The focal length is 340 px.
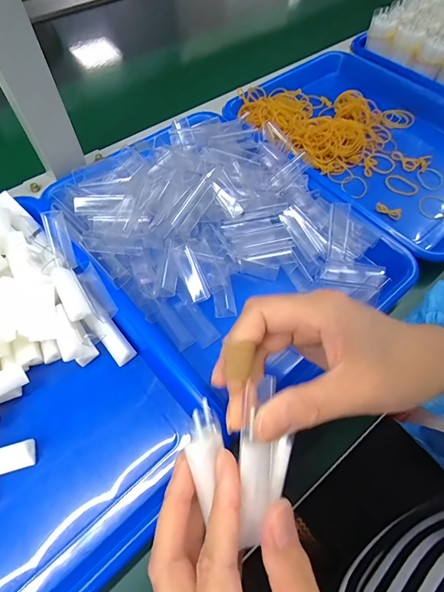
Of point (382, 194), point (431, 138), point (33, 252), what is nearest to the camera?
point (33, 252)

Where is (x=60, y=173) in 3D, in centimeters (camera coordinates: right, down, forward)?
(-18.0, -13.6, 37.5)

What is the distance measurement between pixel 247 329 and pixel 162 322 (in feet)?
0.45

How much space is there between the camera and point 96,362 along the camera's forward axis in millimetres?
291

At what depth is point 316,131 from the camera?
1.363 feet

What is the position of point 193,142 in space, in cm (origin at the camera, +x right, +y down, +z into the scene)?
(-3.2, -17.0, 37.4)

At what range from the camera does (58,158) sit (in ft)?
1.19

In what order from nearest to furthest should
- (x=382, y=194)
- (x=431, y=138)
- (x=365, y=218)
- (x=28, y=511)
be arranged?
(x=28, y=511)
(x=365, y=218)
(x=382, y=194)
(x=431, y=138)

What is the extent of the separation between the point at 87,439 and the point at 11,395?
7.3 centimetres

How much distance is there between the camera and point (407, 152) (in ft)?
1.62

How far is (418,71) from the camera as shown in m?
0.46

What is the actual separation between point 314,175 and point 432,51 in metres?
0.26

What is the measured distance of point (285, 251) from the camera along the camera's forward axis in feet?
1.07

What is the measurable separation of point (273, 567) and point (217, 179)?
0.30 metres

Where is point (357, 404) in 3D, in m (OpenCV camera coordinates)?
(0.071, 0.057, 0.178)

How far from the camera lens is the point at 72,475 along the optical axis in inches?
9.86

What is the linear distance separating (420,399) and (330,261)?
171mm

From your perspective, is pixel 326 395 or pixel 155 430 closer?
pixel 326 395

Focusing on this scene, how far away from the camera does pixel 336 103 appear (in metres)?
0.46

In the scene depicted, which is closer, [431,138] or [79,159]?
[79,159]

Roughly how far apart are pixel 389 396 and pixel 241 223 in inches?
8.31

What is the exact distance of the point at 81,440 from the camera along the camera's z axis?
0.860ft

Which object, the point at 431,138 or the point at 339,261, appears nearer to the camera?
the point at 339,261
